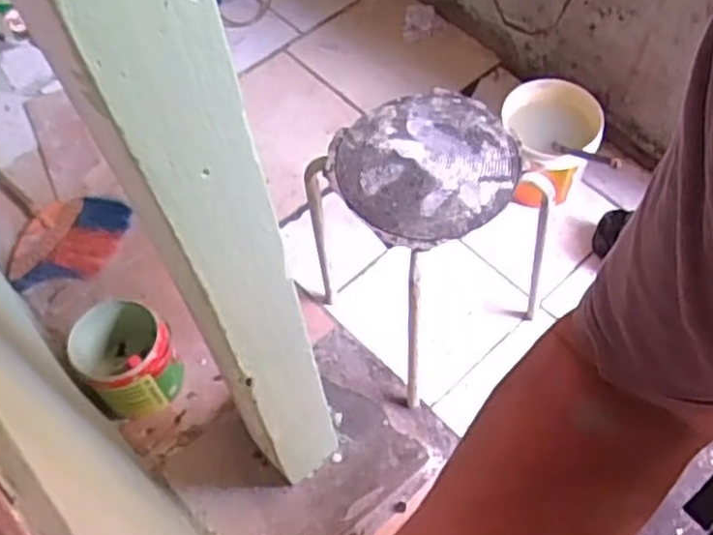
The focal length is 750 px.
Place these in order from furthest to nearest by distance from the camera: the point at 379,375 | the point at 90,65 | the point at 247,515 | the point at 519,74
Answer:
the point at 519,74 → the point at 379,375 → the point at 247,515 → the point at 90,65

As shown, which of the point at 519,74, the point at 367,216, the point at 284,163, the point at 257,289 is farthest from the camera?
the point at 519,74

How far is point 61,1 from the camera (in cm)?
44.3

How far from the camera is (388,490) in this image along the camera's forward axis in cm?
128.0

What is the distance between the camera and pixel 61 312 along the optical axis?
5.075 ft

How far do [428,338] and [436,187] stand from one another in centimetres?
45.7

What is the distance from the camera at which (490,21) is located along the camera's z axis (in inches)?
73.19

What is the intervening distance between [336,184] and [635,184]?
87.8 cm

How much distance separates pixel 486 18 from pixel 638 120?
18.68 inches

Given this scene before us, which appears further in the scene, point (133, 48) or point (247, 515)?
point (247, 515)

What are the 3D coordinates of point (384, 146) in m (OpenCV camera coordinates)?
(0.042, -0.179, 1.111)

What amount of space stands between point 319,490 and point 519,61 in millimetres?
1180

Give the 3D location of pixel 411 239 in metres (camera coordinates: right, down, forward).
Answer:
(0.076, -0.039, 1.028)

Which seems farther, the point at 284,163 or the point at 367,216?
the point at 284,163

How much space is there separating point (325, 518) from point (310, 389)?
0.321m

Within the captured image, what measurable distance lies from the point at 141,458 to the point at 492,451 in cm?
112.8

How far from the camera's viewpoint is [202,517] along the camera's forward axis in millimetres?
1251

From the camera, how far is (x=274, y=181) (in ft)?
5.502

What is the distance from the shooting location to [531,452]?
1.113 ft

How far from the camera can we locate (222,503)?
49.65 inches

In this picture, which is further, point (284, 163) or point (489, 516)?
point (284, 163)

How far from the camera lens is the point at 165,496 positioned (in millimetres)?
1235

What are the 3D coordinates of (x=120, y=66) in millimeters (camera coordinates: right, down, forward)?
(-151, -129, 494)
